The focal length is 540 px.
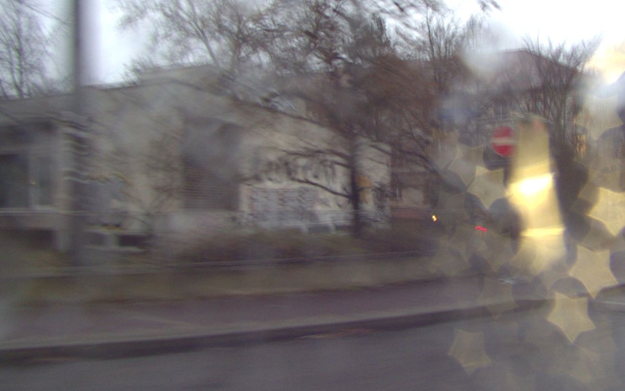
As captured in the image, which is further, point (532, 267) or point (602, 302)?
point (532, 267)

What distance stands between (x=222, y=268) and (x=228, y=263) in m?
0.23

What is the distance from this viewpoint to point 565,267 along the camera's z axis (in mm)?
12491

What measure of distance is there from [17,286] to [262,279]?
11.1 feet

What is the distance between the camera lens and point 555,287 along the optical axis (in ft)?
32.8

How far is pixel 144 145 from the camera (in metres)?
17.0

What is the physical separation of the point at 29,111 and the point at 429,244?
838cm

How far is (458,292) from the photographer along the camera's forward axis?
346 inches

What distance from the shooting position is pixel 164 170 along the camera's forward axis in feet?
54.4

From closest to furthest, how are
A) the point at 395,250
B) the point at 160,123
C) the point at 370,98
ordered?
the point at 395,250
the point at 370,98
the point at 160,123

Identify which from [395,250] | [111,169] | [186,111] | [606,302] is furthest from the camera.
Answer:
[111,169]

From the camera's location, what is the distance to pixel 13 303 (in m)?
7.88

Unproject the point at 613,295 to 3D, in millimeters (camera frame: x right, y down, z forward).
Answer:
(5477, 1746, 9205)

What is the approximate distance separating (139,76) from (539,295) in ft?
37.4

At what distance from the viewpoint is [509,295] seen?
28.2 feet

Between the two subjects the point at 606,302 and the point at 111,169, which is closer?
the point at 606,302

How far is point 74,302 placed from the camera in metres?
7.93

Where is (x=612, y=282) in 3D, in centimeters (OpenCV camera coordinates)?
(635, 177, 1072)

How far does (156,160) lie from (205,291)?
913 centimetres

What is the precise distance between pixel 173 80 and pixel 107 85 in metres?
2.33

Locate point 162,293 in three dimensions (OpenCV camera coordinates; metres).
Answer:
(-2.22, 1.42, 8.32)

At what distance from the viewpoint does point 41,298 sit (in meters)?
7.99

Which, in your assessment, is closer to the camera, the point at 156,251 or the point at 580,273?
the point at 156,251
